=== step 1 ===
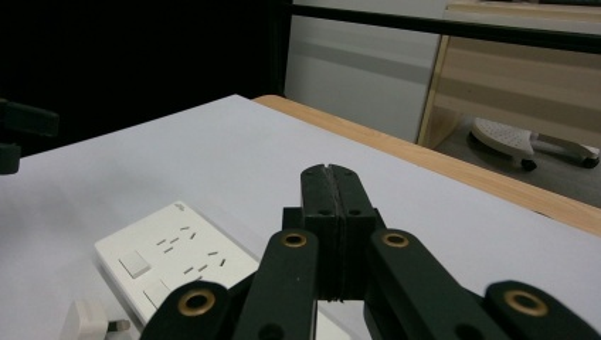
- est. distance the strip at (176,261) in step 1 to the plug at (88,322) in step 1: 69 mm
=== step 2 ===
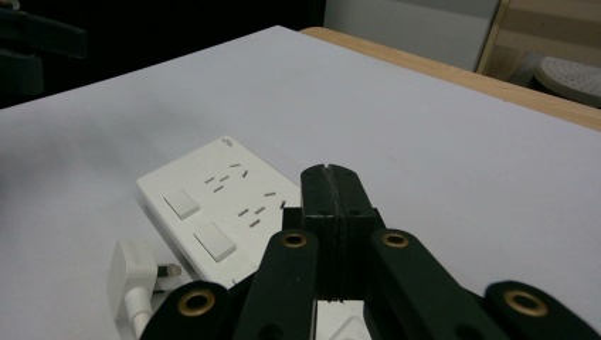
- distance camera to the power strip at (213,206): 211 mm
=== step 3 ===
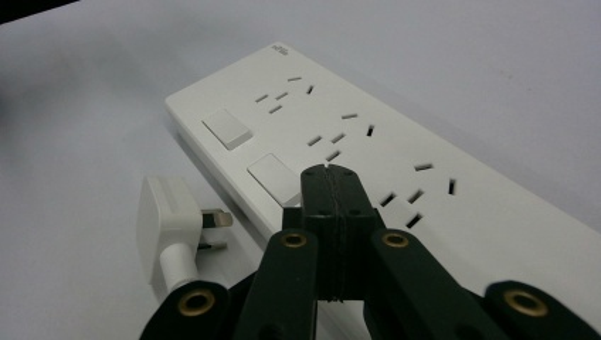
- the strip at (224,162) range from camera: 142 mm
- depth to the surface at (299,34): 251 mm
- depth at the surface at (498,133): 168 mm
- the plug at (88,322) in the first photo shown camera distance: 194 mm
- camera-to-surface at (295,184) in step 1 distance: 380 mm
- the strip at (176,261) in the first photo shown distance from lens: 249 mm
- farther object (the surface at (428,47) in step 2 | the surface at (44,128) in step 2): the surface at (428,47) in step 2
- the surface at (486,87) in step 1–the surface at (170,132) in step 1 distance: 1246 mm
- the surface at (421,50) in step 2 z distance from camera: 1376 mm
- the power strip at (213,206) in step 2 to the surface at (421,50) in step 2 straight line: 1428 mm
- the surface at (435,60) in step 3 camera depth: 214 mm
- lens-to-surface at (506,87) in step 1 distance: 1197 mm
